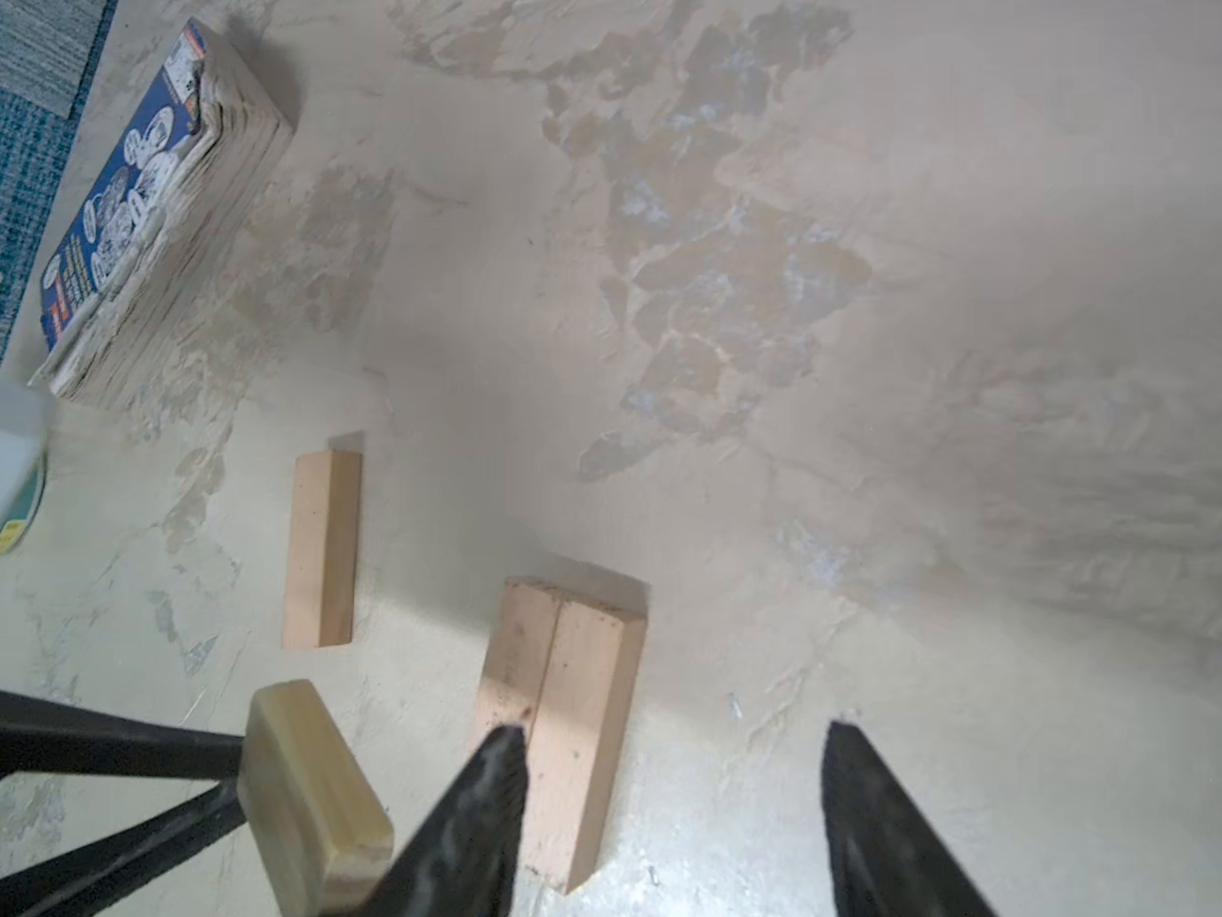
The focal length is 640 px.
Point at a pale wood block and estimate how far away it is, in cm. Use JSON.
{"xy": [324, 496], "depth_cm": 26.4}
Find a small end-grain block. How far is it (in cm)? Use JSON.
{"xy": [587, 691], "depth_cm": 19.2}
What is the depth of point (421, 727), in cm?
23.7
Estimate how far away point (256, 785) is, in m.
0.159
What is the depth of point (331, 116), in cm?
34.4
